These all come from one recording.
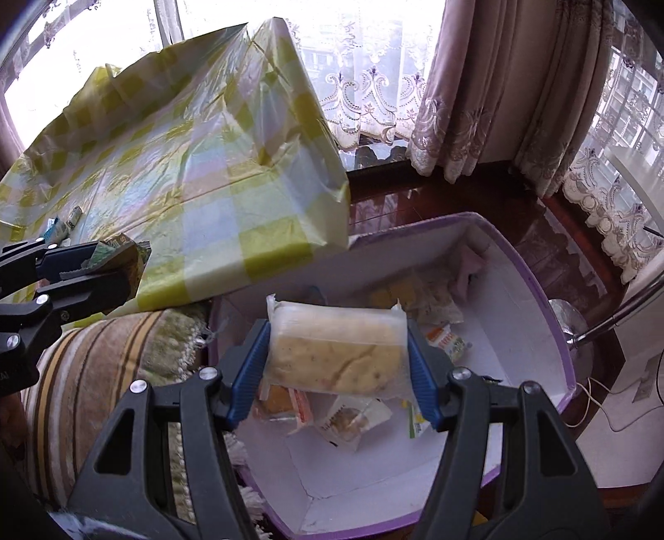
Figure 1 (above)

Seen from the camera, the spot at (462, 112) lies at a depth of 76.1 cm.
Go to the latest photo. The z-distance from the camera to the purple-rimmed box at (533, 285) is 21.6 cm.
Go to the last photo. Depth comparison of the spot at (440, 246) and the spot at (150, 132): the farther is the spot at (150, 132).
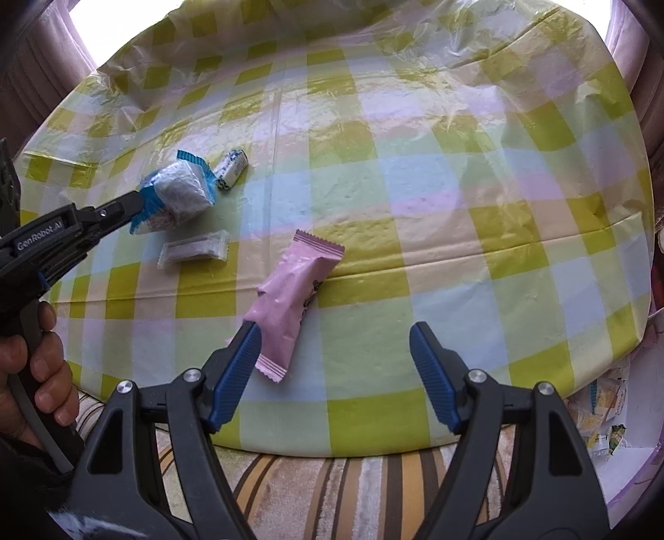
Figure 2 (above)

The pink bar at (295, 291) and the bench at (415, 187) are 11.5 cm apart.
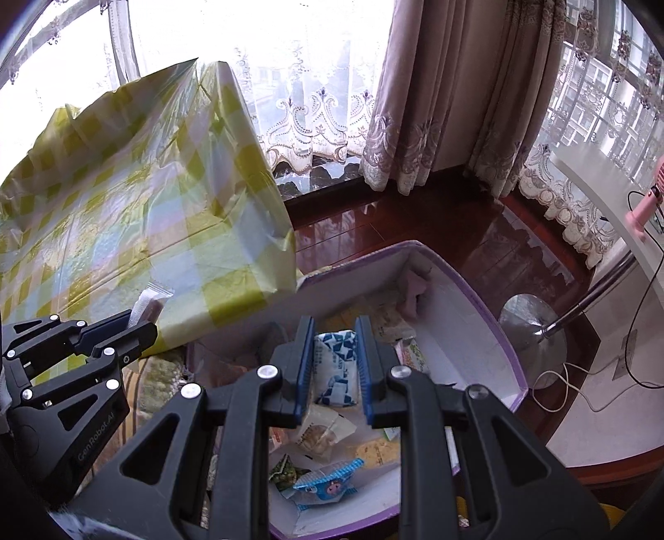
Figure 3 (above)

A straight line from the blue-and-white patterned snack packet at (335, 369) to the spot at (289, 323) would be 23.3 cm long.
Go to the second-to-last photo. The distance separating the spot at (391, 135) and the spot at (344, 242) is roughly 11.2 cm.
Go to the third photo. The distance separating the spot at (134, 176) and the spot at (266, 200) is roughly 33.4 cm.
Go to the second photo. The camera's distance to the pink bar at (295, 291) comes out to 13.6 cm.
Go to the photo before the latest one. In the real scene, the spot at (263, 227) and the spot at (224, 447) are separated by 16.1 cm, point to point.
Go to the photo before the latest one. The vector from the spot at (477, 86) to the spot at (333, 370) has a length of 32.5 cm.
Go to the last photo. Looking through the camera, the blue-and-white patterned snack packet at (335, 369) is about 10.0 cm away.
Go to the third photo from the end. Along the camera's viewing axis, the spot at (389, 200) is 111.0 cm out.
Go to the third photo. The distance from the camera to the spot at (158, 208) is 29.8 cm.
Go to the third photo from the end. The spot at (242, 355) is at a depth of 8.8 cm.
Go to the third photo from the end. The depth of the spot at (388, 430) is 23.6 cm.
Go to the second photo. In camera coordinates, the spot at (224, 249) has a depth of 17.6 cm.
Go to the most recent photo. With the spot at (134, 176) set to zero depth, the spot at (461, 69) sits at 41.5 cm.
